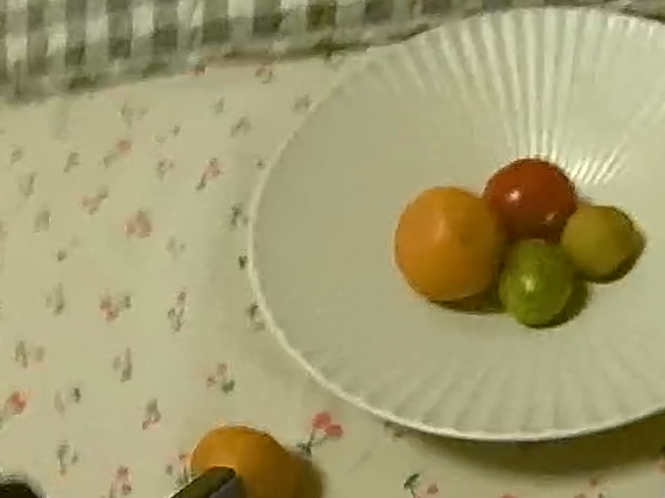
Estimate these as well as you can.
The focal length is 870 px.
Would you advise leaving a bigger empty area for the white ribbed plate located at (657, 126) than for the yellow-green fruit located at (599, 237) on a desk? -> yes
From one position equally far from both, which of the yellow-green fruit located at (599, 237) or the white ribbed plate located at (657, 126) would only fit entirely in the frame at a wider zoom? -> the white ribbed plate
